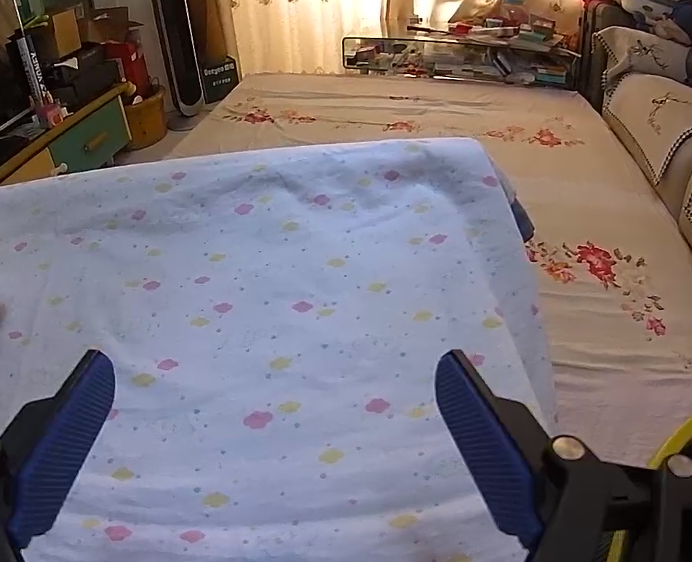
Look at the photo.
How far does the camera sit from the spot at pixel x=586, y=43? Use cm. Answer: 180.9 centimeters
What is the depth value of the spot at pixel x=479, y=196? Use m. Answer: 0.283 meters
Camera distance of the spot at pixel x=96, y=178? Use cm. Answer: 27.8 centimeters
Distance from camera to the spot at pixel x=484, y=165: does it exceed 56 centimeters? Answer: no
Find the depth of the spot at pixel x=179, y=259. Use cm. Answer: 24.7 centimeters
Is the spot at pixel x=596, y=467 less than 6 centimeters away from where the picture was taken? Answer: no
